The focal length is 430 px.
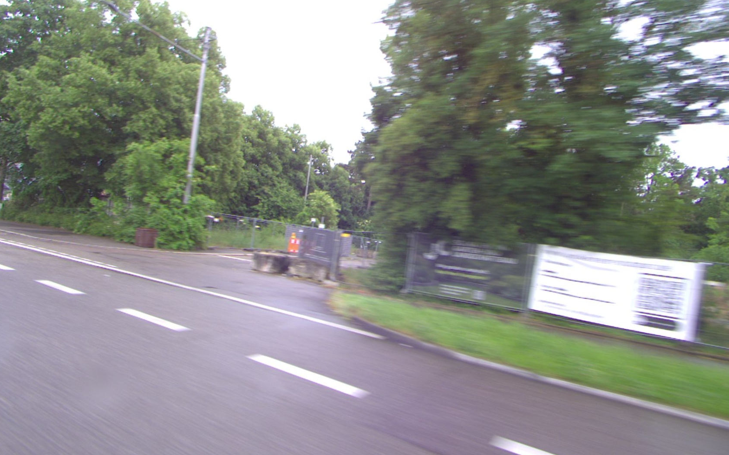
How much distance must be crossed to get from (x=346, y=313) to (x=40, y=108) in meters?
21.2

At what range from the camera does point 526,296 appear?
11.6 metres

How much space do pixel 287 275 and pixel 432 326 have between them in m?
9.84

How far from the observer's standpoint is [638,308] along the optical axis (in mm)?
10370

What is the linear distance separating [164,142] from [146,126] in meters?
1.23

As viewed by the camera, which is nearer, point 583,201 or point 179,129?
point 583,201

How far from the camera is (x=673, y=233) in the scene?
1408 cm

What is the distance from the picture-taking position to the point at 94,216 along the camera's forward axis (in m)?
22.8

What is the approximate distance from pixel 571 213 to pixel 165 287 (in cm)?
1006

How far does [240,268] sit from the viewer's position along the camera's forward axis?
55.1ft

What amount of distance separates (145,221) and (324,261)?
8.85 metres

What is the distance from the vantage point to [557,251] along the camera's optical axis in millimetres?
11392

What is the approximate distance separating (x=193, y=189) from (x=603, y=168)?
775 inches

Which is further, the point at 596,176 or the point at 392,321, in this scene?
the point at 596,176

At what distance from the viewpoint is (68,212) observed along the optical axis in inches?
988

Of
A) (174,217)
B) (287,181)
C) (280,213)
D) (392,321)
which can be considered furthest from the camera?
(287,181)

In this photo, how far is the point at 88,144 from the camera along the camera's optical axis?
23.0 m

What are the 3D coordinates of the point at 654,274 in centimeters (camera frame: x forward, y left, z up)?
(1030, -688, -107)

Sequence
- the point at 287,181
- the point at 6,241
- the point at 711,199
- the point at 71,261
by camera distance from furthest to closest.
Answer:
the point at 711,199, the point at 287,181, the point at 6,241, the point at 71,261

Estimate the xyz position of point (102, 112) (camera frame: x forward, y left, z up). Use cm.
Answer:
(2109, 1294, 544)

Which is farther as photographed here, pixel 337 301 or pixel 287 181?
pixel 287 181

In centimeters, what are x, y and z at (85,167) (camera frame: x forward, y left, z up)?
(2283, 1503, 312)

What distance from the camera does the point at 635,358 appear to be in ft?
21.4
